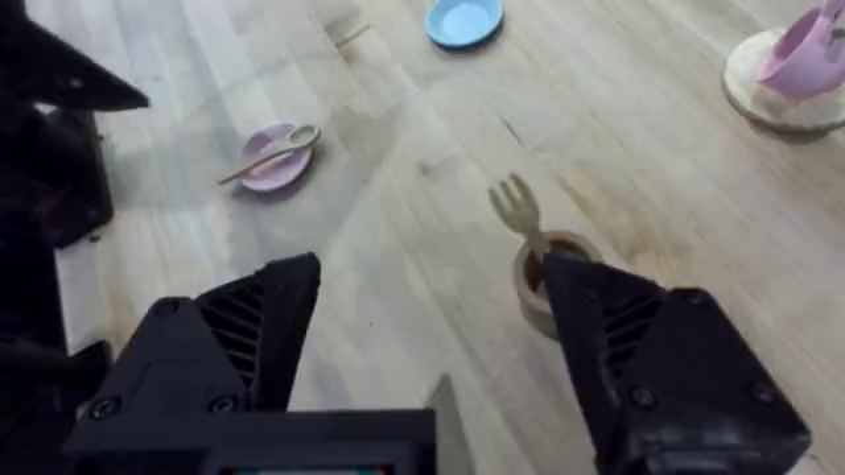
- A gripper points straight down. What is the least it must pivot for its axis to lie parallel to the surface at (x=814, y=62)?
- 28 degrees
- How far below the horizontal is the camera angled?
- 63 degrees
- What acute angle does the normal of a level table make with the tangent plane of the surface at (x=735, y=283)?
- 90 degrees
